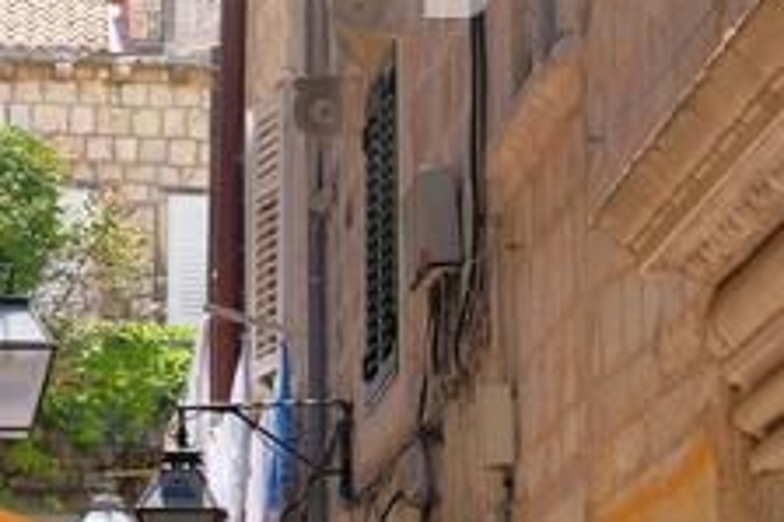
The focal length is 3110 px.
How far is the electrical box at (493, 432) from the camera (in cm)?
1082.0
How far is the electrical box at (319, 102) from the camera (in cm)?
1640.6
